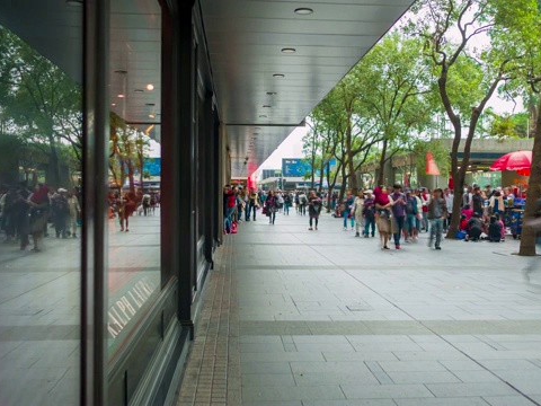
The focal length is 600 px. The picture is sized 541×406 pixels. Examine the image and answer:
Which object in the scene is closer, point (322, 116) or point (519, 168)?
point (519, 168)

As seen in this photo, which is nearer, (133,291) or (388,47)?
(133,291)

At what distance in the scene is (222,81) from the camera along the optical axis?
11708mm

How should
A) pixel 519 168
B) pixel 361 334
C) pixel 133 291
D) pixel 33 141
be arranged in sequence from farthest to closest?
pixel 519 168 → pixel 361 334 → pixel 133 291 → pixel 33 141

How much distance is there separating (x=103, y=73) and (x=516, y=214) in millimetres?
18751

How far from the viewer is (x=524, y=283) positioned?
956 cm

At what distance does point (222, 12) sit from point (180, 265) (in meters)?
3.15

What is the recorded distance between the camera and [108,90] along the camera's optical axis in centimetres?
244

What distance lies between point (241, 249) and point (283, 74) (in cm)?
583

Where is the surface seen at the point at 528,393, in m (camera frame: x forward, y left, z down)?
(4.33, -1.91, 1.41)

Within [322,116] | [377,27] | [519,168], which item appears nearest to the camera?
[377,27]

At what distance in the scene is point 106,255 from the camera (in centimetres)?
237

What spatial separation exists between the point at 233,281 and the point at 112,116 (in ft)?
24.1

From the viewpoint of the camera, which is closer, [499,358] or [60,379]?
[60,379]

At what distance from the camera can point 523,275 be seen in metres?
10.4

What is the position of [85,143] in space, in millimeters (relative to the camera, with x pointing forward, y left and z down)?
(2112, 644, -206)

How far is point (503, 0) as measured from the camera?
16295mm

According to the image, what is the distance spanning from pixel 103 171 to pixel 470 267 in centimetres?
1046

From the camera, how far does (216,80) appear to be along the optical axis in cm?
1158

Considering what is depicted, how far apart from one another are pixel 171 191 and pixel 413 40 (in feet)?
79.2

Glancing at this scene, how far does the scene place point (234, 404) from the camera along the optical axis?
166 inches

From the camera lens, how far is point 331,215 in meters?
40.3

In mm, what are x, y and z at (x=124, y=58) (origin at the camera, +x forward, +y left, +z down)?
(3198, 770, -766)
